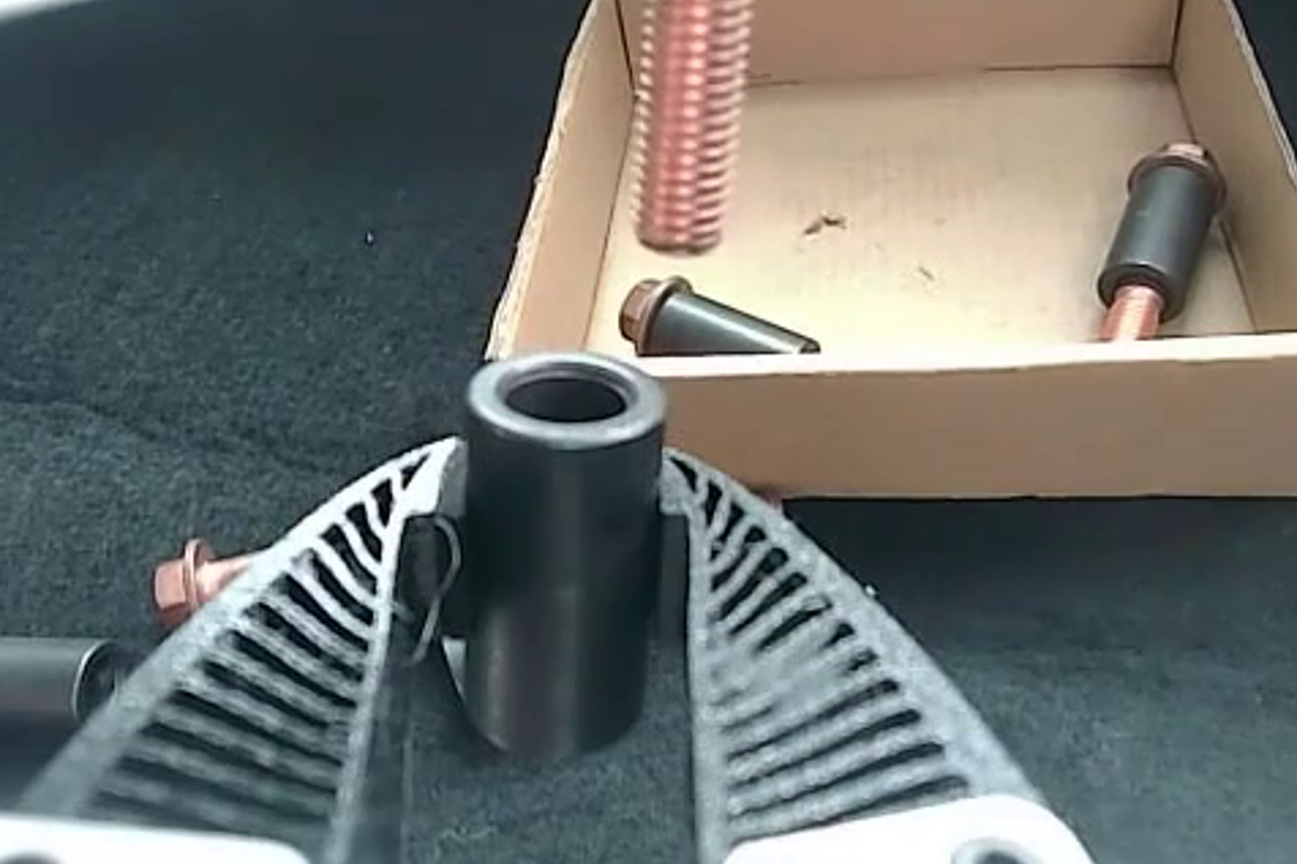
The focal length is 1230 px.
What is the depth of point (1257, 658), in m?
0.219
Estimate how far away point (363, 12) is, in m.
0.469
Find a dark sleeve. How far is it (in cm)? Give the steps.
Location: (557, 584)
Opposite edges: (554, 760), (569, 354)
Apparent size = √((569 − 554)² + (760 − 354)²) = 406 px
Physical size ≈ 4.2 cm
Distance from the camera = focal length × physical size ÷ apparent size = 1230 × 4.2 ÷ 406 = 12.7 cm
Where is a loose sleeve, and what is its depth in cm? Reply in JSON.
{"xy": [20, 680], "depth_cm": 24.8}
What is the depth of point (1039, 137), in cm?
32.9
